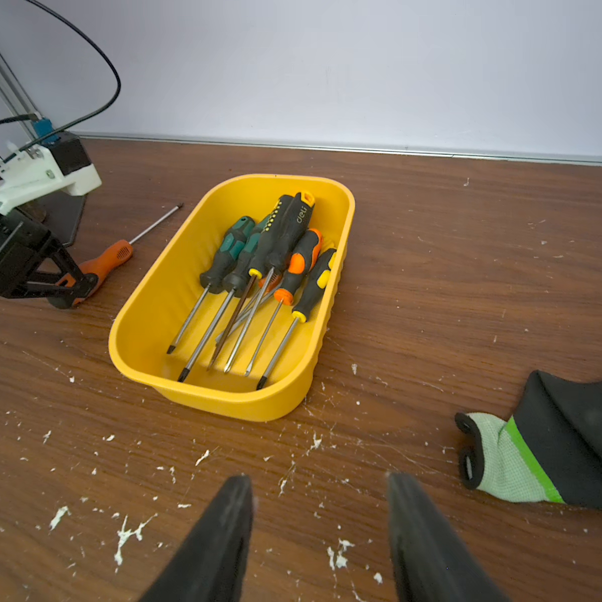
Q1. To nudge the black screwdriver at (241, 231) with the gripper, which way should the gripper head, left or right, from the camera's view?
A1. Left

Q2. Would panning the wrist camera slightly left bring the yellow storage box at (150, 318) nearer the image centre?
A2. Yes

